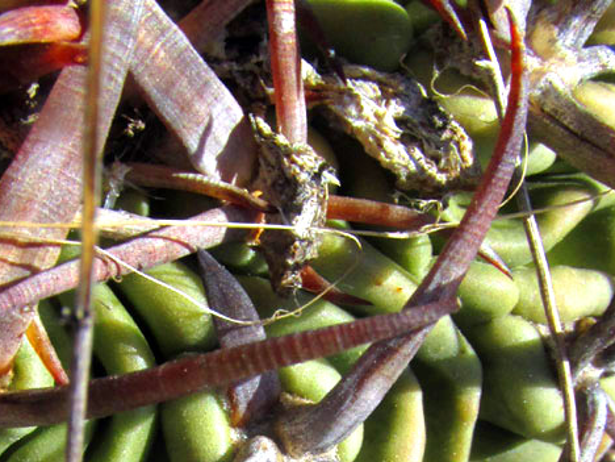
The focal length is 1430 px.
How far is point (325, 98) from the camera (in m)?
0.149
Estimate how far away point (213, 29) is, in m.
0.145
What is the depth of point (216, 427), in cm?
14.4
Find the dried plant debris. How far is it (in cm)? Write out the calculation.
Pixel: (291, 203)
Endpoints: (285, 138), (296, 290)
Size in the image = sqrt((296 - 285)**2 + (290 - 138)**2) = 152 px
Physical size ~ 1.5 cm
Distance = focal length * physical size / size in the image = 1430 * 1.5 / 152 = 14.1 cm
